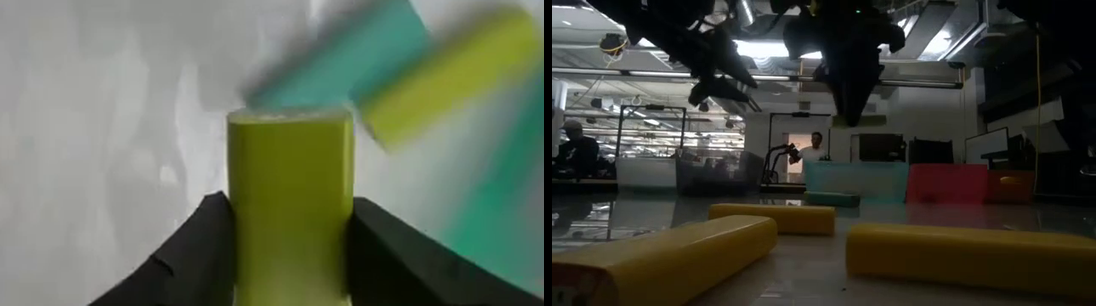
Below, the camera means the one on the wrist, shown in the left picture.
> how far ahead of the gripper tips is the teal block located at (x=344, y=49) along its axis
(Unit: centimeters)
9.8 cm
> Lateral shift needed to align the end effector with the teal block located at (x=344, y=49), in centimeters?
3.5 cm to the right
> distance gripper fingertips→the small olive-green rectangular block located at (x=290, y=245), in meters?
0.014 m
